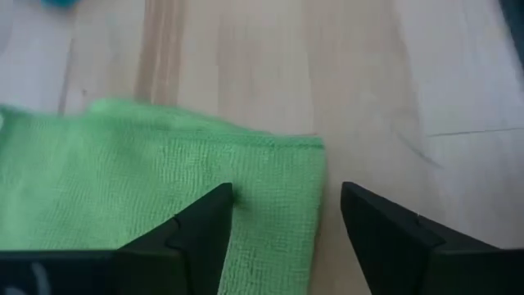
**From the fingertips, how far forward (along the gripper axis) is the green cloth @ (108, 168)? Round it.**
1in

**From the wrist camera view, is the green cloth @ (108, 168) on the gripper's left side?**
Yep

